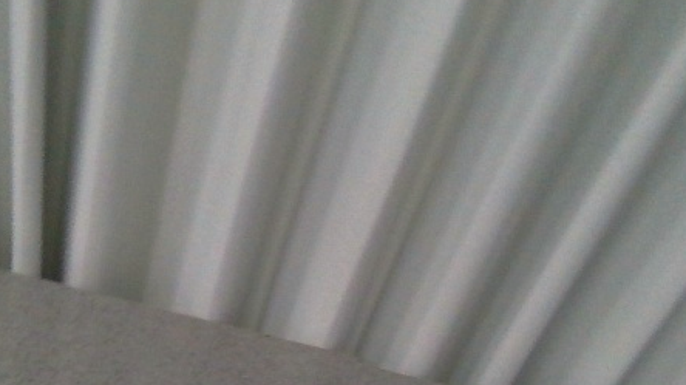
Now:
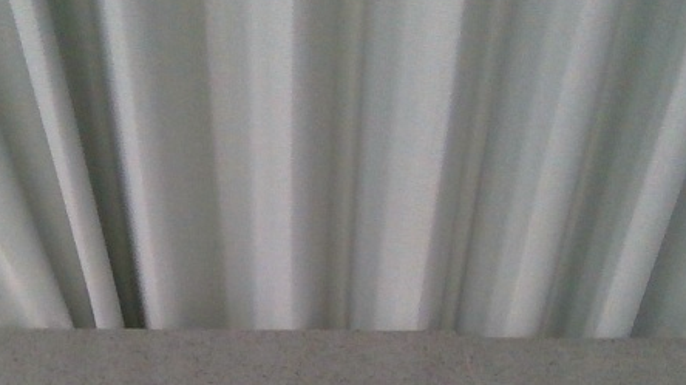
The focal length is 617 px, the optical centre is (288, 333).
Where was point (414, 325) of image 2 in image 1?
[322, 343]
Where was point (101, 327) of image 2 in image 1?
[17, 271]
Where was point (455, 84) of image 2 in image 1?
[412, 135]
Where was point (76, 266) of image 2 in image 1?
[6, 204]
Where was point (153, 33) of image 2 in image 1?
[147, 2]
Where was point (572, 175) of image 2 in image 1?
[490, 244]
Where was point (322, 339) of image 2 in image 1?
[233, 335]
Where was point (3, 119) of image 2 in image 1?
out of view
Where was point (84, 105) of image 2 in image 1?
[57, 49]
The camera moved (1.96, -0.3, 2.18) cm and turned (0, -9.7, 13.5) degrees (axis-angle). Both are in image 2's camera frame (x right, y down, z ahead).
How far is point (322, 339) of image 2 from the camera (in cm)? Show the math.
In image 1: (233, 335)
Lens distortion: small
Without the rotation = (233, 335) rotated by (0, 9.7, -13.5) degrees = (339, 336)
Shift in x = 339 - 322 = 17 px
Pixels from centre = 339 - 288 = 51 px
Depth = (focal length * move right - pixels from centre * move ahead) / shift = (617 * 1.96 - 51 * 2.18) / 17 = (1209.32 - 111.18) / 17 = 1098.14 / 17 = 64.6 cm
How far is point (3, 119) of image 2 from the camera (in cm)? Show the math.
In image 1: out of view, so can't triangulate
Estimated depth ~ 55.1 cm
